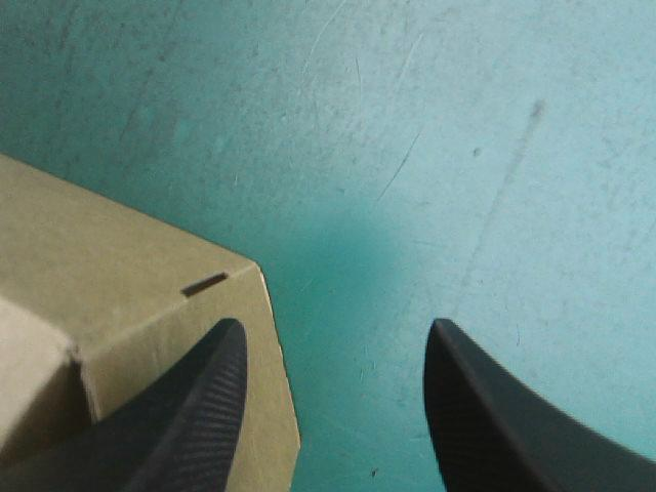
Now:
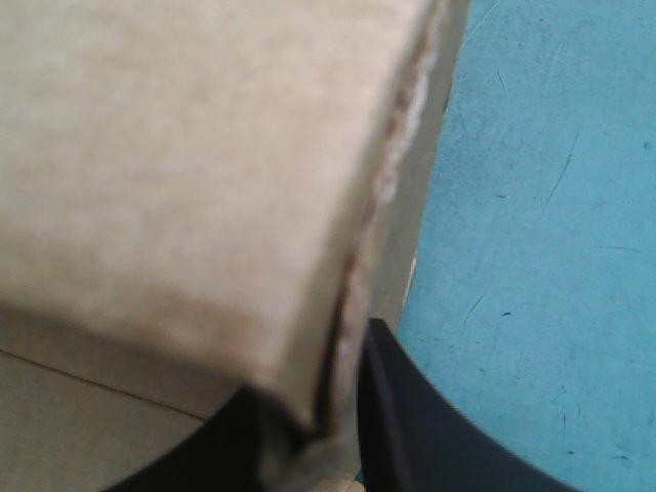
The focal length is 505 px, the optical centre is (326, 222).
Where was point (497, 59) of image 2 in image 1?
[359, 45]
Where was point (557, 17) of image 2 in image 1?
[424, 0]
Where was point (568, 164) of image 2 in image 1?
[404, 164]
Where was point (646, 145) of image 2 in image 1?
[476, 150]
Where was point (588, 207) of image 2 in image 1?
[413, 206]
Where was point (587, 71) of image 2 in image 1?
[441, 67]
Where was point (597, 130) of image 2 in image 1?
[435, 132]
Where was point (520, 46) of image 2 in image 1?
[382, 31]
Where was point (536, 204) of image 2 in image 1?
[370, 200]
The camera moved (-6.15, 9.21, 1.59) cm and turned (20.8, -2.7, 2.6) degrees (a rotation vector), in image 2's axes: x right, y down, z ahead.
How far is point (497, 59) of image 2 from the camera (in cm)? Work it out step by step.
In image 1: (359, 45)
Lens distortion: small
Without the rotation = (359, 45) rotated by (-20.8, 2.7, -2.6) degrees = (377, 233)
Disparity in y = 233 - 59 = 174 px
Pixels from centre = 233 - 222 = 11 px
Depth = (focal length · move down - pixels from centre · move ahead) / disparity = (505 · 9.21 - 11 · 1.59) / 174 = (4651.05 - 17.49) / 174 = 4633.56 / 174 = 26.6 cm
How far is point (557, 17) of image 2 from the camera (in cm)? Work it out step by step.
In image 1: (424, 0)
Lens distortion: small
Without the rotation = (424, 0) rotated by (-20.8, 2.7, -2.6) degrees = (434, 191)
Disparity in y = 191 - 17 = 174 px
Pixels from centre = 191 - 222 = -31 px
Depth = (focal length · move down - pixels from centre · move ahead) / disparity = (505 · 9.21 - (-31) · 1.59) / 174 = (4651.05 - (-49.29)) / 174 = 4700.34 / 174 = 27.0 cm
